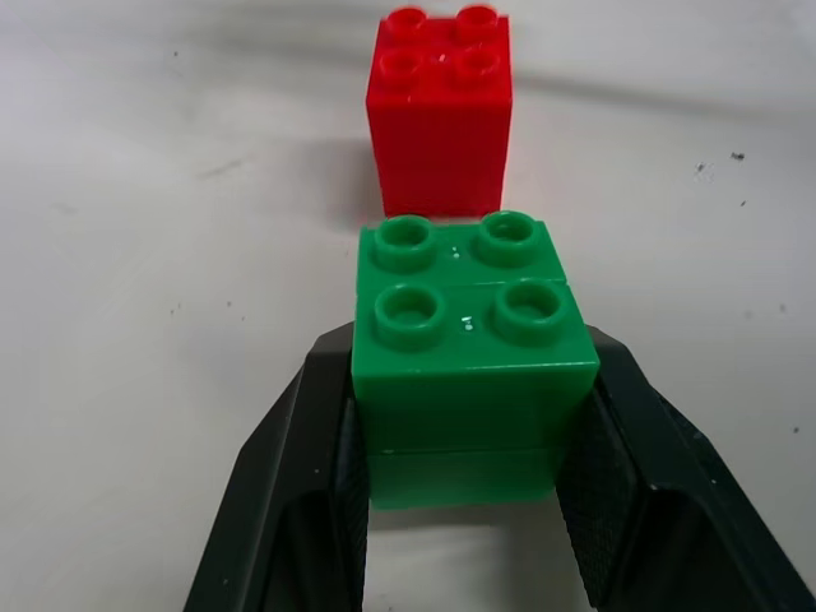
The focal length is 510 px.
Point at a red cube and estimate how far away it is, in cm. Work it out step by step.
Position in the image: (440, 83)
Edges: (367, 110), (510, 110)
Apparent size = 510 - 367 = 143 px
True size: about 2.8 cm
Depth = focal length * true size / apparent size = 510 * 2.8 / 143 = 10.0 cm
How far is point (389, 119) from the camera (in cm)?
10.1
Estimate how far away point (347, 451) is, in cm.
6.5
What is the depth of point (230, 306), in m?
0.119
